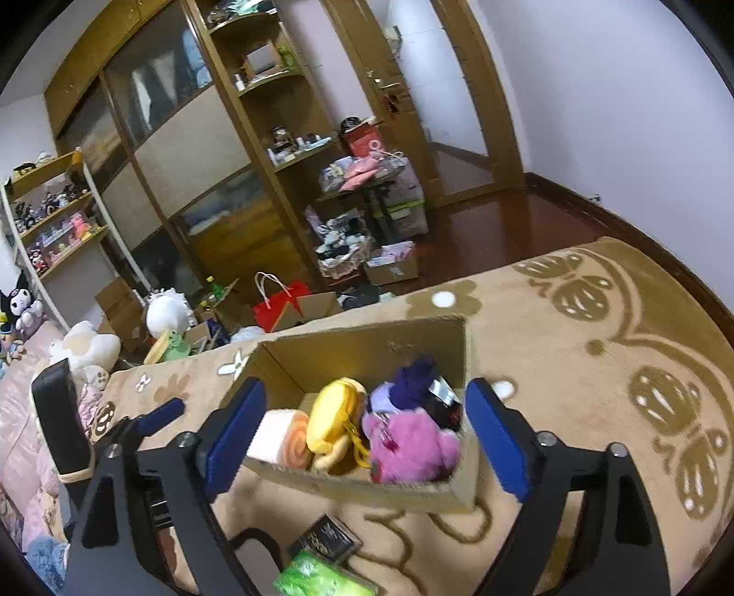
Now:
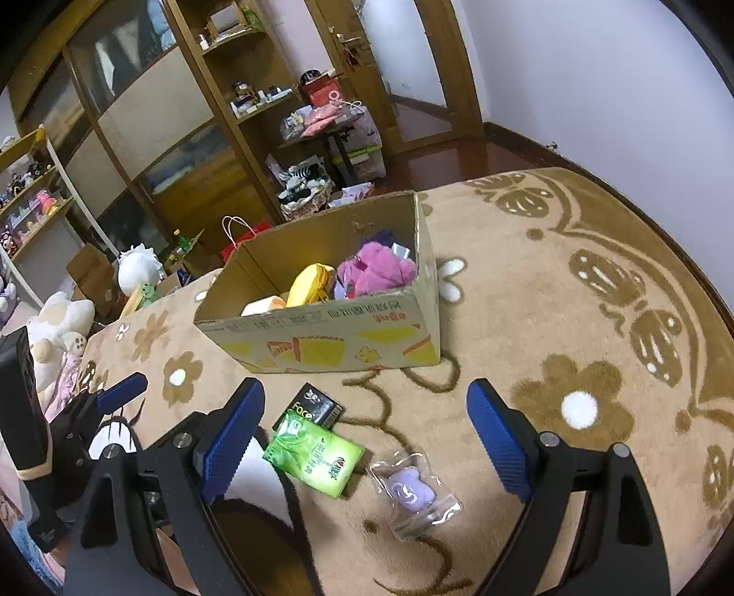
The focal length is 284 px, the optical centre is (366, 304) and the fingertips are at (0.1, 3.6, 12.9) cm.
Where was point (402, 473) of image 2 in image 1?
out of view
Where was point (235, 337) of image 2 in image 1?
[249, 462]
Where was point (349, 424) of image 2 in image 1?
[365, 559]
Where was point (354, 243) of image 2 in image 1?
[390, 362]
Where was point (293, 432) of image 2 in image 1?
[305, 571]
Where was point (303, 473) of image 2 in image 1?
out of view
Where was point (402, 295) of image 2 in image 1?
[436, 492]
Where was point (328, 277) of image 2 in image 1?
[356, 404]
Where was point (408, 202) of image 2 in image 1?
[457, 331]
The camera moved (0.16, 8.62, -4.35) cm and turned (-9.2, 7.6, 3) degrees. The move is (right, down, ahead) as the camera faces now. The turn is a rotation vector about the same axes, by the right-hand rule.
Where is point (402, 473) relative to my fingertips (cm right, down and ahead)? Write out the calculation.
Match in image 1: out of view, so can't triangulate
Estimated depth ≈ 20.6 cm
Right of the camera ≈ 3.1 cm
Down from the camera ≈ 14.2 cm
From the fingertips = (right, down, depth) − fingertips = (3.1, 14.2, 20.6) − (0.1, 3.6, 12.9) = (3.0, 10.6, 7.7) cm
Is that point where the fingertips would close? no
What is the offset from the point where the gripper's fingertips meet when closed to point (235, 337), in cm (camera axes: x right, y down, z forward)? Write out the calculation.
Match in image 1: (249, 462)
Lens distortion: too large to triangulate
Estimated depth ≈ 27.0 cm
Right of the camera ≈ -13.6 cm
Down from the camera ≈ 3.5 cm
From the fingertips = (right, down, depth) − fingertips = (-13.6, 3.5, 27.0) − (0.1, 3.6, 12.9) = (-13.7, -0.1, 14.1) cm
Is that point where the fingertips would close? no
